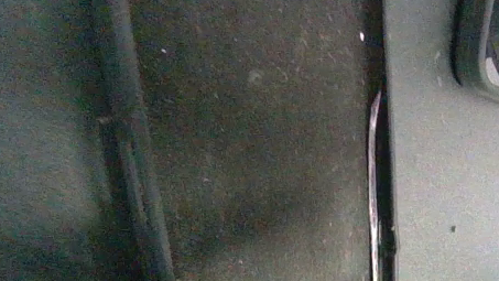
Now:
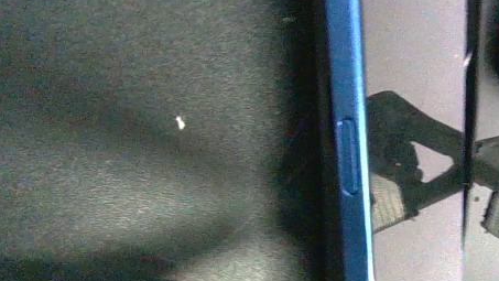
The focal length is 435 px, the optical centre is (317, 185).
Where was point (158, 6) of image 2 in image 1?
out of view
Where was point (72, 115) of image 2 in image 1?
out of view
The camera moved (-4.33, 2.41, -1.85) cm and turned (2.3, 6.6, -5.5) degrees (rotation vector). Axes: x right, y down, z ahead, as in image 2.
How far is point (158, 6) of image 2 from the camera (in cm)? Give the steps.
Same point in image 1: out of view, so can't triangulate
Depth by eye ~ 7.6 cm
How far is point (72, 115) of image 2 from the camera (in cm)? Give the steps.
Same point in image 1: out of view, so can't triangulate
Depth by eye ~ 7.0 cm
